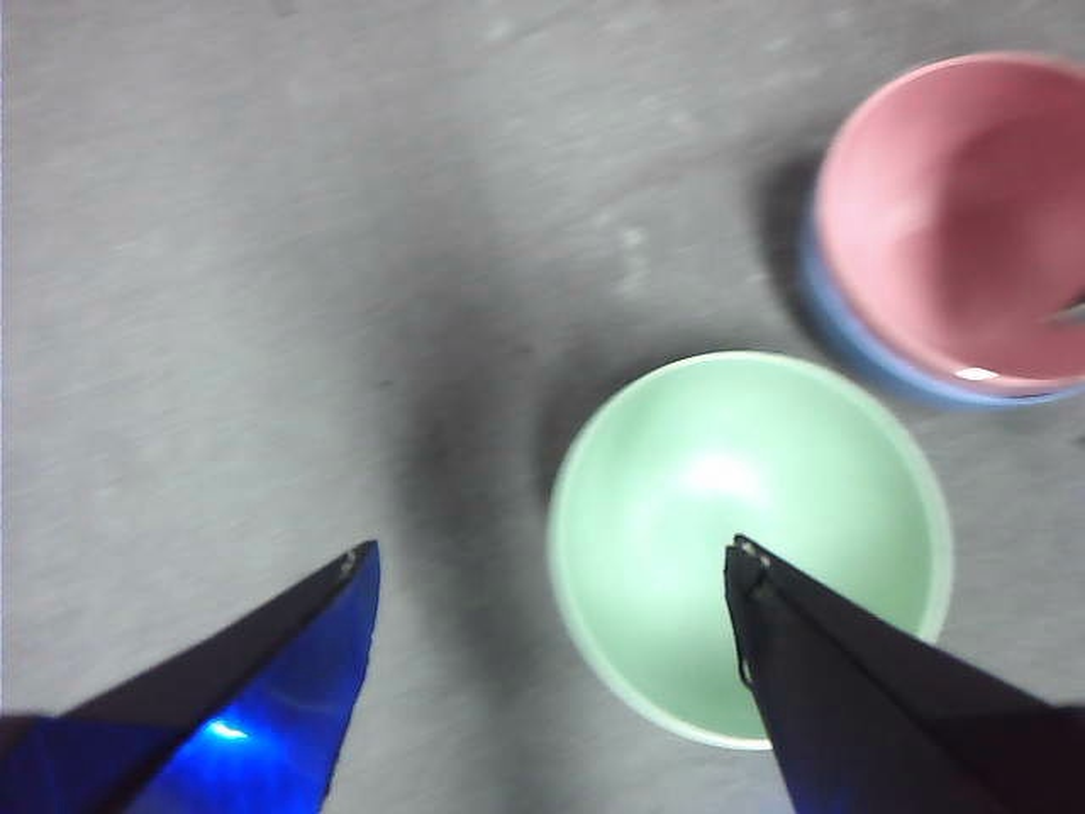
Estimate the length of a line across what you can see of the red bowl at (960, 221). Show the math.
Physical size ≈ 14.7 cm
Opposite edges: (941, 61), (941, 401)
Size in pixels = 401 − 61 = 340 px
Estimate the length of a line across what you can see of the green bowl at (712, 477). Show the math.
Physical size ≈ 15.6 cm
Opposite edges: (575, 644), (909, 433)
Size in pixels = √((909 − 575)² + (644 − 433)²) = 395 px
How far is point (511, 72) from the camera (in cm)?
45.6
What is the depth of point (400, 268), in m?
0.420
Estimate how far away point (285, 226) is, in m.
0.430
